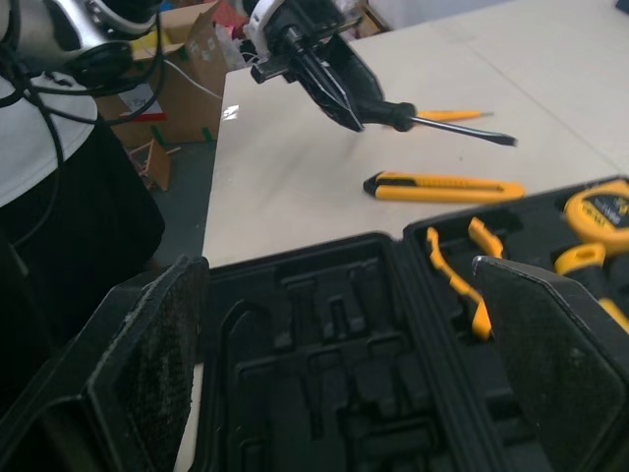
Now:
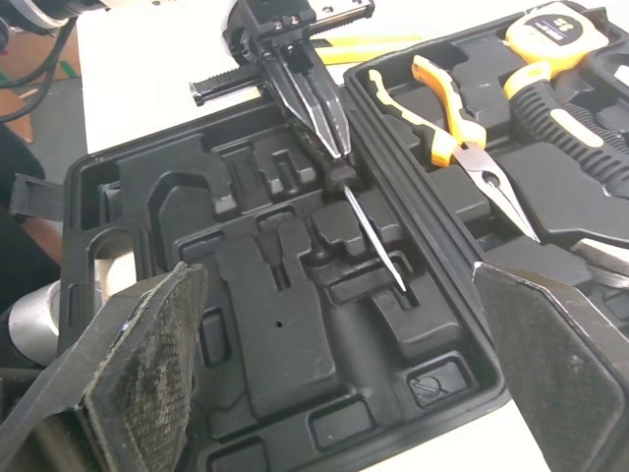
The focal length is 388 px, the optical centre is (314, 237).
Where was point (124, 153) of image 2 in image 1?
[213, 276]
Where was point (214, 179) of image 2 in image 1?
[278, 316]
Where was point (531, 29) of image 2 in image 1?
[589, 205]
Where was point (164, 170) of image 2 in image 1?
[240, 296]
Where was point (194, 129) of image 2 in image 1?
[270, 262]
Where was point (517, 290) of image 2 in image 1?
on the gripper
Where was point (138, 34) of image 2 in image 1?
[243, 156]
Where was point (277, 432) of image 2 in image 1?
out of view
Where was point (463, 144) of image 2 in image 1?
hidden
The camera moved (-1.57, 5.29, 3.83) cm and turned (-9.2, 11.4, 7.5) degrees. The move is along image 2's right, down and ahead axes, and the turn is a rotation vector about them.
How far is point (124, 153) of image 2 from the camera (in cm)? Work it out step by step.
In image 1: (213, 276)
Lens distortion: small
With the camera's turn undone = (213, 276) rotated by (9.2, -11.4, -7.5) degrees = (128, 233)
Disparity in y = 233 - 153 = 80 px
Pixels from centre = 233 - 237 = -4 px
Depth = (focal length · move down - pixels from centre · move ahead) / disparity = (388 · 5.29 - (-4) · 3.83) / 80 = (2052.52 - (-15.32)) / 80 = 2067.84 / 80 = 25.8 cm
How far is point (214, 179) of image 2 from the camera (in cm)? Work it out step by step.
In image 1: (278, 316)
Lens distortion: small
With the camera's turn undone = (278, 316) rotated by (9.2, -11.4, -7.5) degrees = (206, 263)
Disparity in y = 263 - 179 = 84 px
Pixels from centre = 263 - 237 = 26 px
Depth = (focal length · move down - pixels from centre · move ahead) / disparity = (388 · 5.29 - 26 · 3.83) / 84 = (2052.52 - 99.58) / 84 = 1952.94 / 84 = 23.2 cm
